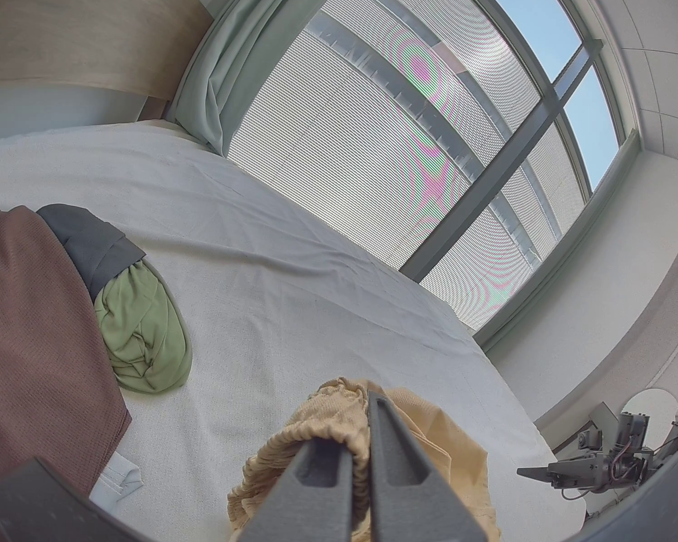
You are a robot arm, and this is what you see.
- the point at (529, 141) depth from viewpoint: 107.3 centimetres
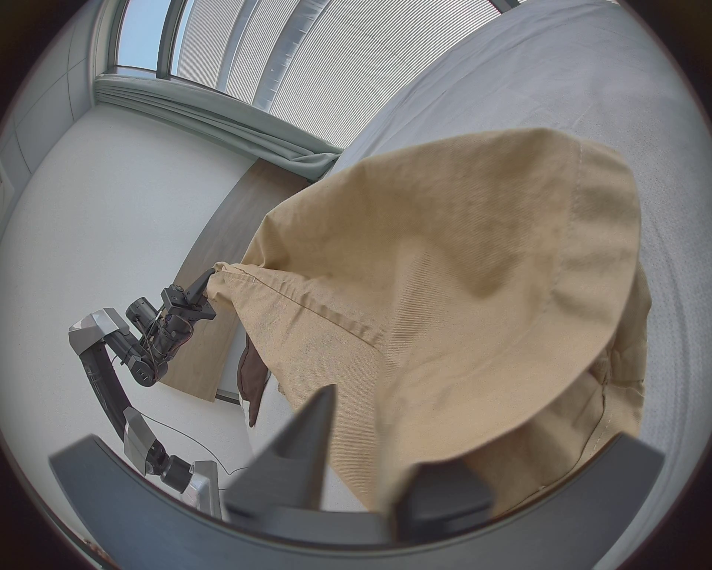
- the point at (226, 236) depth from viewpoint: 91.7 centimetres
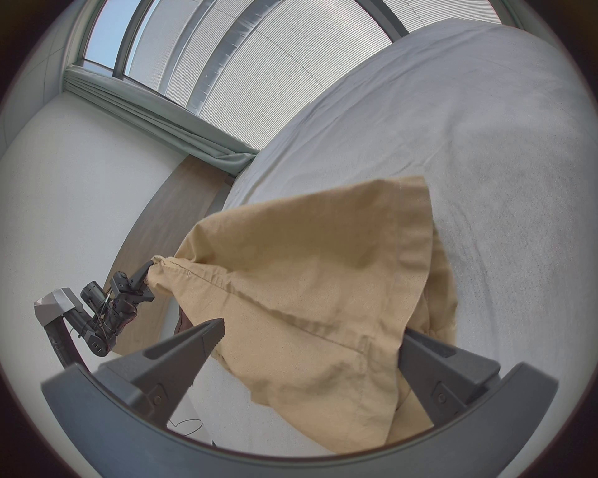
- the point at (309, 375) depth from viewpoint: 8.8 centimetres
